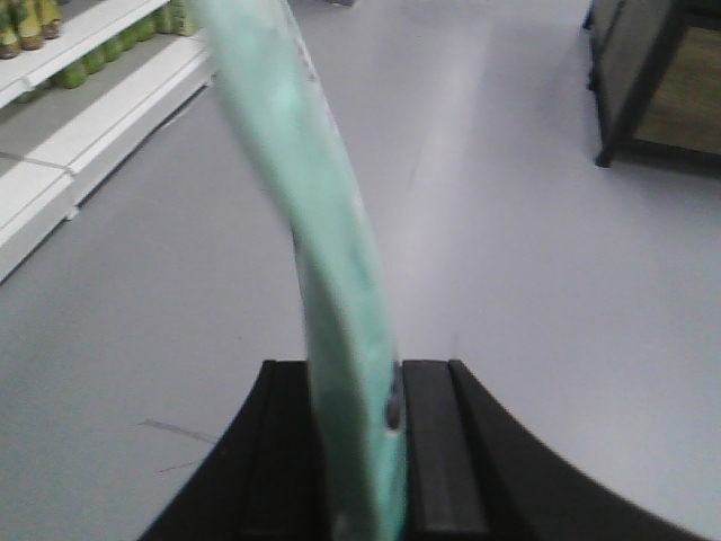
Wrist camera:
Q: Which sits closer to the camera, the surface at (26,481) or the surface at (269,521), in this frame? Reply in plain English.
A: Looking at the surface at (26,481) and the surface at (269,521), the camera sits closer to the surface at (269,521).
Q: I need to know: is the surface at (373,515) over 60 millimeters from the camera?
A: Yes.
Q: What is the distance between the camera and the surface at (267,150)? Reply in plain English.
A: Relative to the camera, the surface at (267,150) sits at a depth of 90 millimeters.
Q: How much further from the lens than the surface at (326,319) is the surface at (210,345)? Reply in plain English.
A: The surface at (210,345) is more remote from the camera than the surface at (326,319) by 1253 millimeters.
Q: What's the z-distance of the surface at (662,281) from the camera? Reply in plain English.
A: Seen from the camera, the surface at (662,281) lies at a depth of 1626 millimeters.
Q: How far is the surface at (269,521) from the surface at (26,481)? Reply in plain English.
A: A string stretched from the surface at (269,521) to the surface at (26,481) would measure 1258 millimeters.
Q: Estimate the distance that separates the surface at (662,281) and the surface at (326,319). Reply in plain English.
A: The distance of the surface at (662,281) from the surface at (326,319) is about 1773 millimeters.
